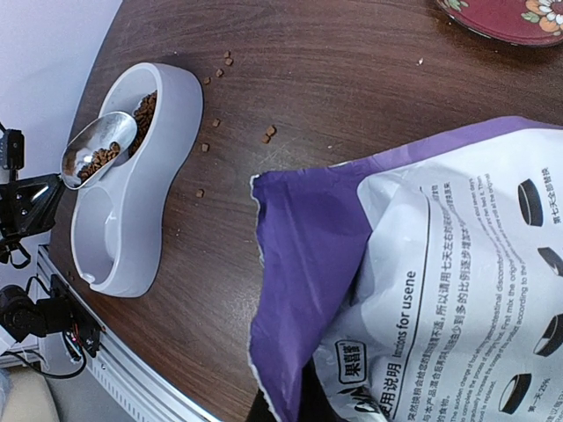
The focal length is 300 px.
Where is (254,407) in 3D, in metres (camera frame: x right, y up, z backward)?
(-0.008, -0.051, -0.065)

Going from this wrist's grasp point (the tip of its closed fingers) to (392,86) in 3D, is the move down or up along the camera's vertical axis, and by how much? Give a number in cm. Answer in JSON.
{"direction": "up", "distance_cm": 15.9}

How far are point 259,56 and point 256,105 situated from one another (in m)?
0.058

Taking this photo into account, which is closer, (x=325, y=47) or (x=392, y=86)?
(x=392, y=86)

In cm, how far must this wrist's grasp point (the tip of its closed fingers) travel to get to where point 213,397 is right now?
26.4

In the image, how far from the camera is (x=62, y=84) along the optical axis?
1.436 ft

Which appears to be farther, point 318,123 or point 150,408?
point 150,408

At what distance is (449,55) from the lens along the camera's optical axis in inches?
8.18

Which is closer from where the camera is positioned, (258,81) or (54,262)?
(258,81)

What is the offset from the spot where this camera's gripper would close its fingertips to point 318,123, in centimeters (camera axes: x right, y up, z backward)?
(2.7, 13.0, -16.4)

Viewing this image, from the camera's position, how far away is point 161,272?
32.6cm

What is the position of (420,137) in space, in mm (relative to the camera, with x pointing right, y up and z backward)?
(108, 57, -217)

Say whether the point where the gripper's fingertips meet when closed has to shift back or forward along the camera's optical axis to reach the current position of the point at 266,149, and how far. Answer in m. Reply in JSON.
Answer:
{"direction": "forward", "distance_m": 0.184}

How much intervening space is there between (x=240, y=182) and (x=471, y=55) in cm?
24.6

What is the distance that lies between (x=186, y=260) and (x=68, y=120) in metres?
0.434

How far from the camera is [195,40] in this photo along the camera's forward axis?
335mm

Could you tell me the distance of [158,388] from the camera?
32.2 cm

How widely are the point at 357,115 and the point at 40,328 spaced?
53.2cm

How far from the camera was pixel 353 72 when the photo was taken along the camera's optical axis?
244mm

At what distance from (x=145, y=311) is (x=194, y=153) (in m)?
0.209

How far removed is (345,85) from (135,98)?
0.898 ft

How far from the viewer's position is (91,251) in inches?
13.95

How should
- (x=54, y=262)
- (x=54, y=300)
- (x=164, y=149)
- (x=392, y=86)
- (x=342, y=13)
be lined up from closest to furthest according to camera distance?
(x=392, y=86)
(x=342, y=13)
(x=164, y=149)
(x=54, y=300)
(x=54, y=262)

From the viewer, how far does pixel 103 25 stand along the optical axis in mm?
454

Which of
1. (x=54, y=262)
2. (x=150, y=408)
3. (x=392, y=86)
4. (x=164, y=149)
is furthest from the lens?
(x=54, y=262)

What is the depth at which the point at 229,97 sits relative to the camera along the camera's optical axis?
301 millimetres

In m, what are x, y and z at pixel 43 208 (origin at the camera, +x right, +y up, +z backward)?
(-0.292, 0.000, -0.277)
